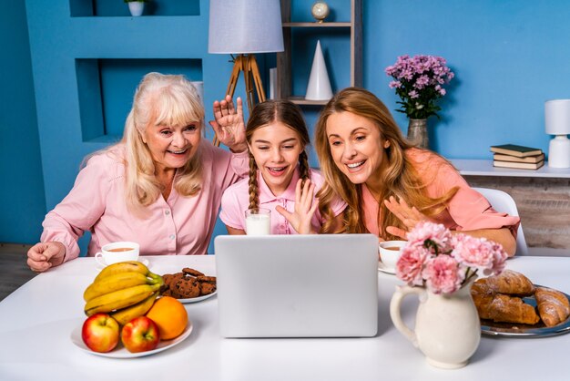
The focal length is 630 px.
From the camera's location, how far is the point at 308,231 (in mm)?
1737

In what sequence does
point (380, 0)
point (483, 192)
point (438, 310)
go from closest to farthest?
point (438, 310), point (483, 192), point (380, 0)

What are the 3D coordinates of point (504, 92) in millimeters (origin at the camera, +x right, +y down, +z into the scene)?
(1167, -520, 3359)

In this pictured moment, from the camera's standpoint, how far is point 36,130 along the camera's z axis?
158 inches

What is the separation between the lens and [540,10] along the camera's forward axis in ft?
10.6

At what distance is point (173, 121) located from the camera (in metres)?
1.93

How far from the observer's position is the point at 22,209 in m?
4.05

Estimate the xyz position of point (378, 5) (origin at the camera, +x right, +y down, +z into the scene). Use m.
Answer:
(0.50, -0.99, 3.39)

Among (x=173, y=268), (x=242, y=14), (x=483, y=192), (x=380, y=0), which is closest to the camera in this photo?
(x=173, y=268)

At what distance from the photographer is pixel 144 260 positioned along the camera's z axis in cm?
173

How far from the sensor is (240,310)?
1.24 m

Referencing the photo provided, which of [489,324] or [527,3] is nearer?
[489,324]

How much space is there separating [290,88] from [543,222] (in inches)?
59.0

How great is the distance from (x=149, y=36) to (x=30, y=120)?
1.10 meters

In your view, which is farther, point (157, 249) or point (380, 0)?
point (380, 0)

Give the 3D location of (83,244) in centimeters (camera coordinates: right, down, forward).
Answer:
(-120, 32, 376)

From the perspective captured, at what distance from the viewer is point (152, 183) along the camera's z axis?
1.99 metres

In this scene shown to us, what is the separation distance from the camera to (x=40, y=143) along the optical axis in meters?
3.68

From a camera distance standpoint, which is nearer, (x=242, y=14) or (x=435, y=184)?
(x=435, y=184)

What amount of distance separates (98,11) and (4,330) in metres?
2.83

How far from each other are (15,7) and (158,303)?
10.5 ft

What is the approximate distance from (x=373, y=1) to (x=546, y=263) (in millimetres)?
2130

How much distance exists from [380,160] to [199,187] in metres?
0.59
